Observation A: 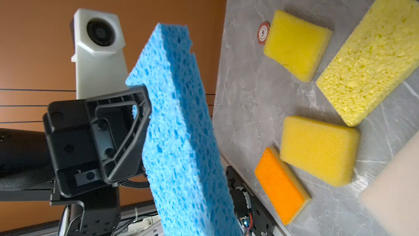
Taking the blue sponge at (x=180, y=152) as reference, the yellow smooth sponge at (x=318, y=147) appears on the right side in the photo.
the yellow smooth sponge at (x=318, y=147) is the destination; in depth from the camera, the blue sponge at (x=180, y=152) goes farther
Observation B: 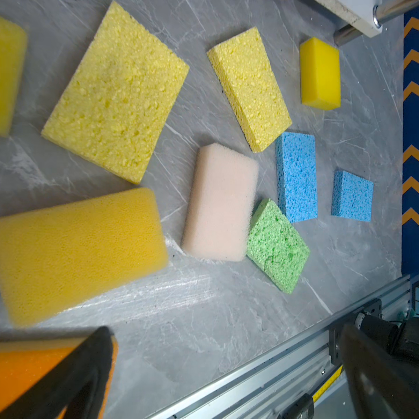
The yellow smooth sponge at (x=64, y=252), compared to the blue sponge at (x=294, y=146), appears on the left side in the image.
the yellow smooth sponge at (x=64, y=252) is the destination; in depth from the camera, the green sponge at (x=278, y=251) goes closer
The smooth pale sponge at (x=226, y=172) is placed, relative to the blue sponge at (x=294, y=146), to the left in this shot.
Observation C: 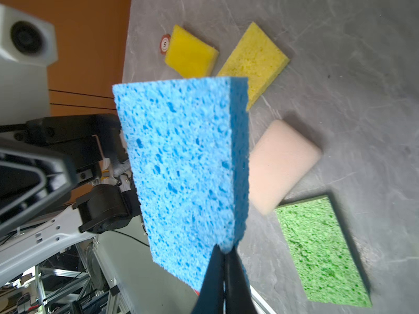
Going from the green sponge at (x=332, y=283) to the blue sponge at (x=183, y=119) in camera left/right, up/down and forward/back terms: 14.6 centimetres to the left, 15.9 centimetres up and 13.3 centimetres back.
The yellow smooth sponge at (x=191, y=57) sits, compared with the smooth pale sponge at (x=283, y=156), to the left in the photo.
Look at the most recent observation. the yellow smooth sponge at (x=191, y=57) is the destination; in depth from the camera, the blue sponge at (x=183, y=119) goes farther
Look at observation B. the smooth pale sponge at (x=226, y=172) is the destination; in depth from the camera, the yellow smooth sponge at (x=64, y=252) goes farther
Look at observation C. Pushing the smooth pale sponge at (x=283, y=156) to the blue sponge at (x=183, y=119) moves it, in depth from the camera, closer
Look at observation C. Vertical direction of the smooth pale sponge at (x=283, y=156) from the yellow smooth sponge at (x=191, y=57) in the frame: down
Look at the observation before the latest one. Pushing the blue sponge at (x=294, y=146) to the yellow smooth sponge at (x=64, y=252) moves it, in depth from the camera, closer
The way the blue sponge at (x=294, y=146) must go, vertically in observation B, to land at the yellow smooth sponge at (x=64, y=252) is down.
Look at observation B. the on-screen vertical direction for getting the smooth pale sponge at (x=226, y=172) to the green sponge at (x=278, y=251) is down
